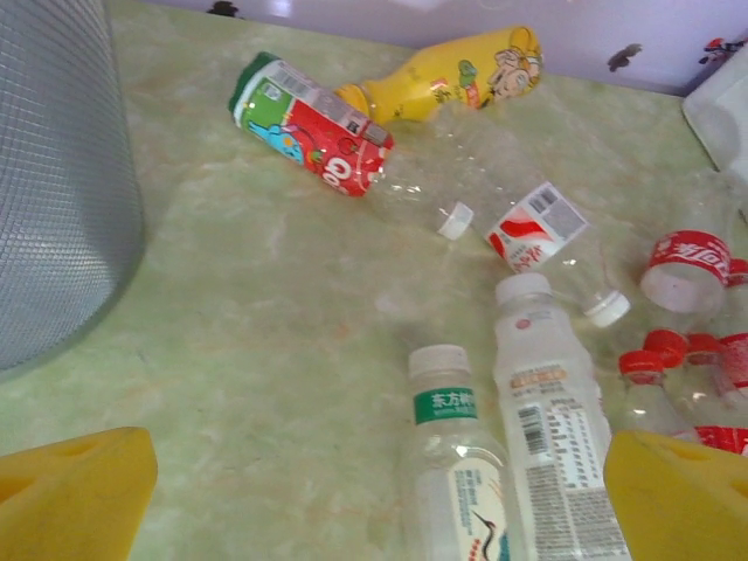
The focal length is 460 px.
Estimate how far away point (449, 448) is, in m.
0.266
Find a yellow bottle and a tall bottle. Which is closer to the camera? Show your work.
Yellow bottle: at (484, 69), depth ≈ 41.3 cm
Tall bottle: at (556, 427), depth ≈ 28.0 cm
Comparison: 28.0 < 41.3
Closer: tall bottle
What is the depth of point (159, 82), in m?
0.390
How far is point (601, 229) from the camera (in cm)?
46.0
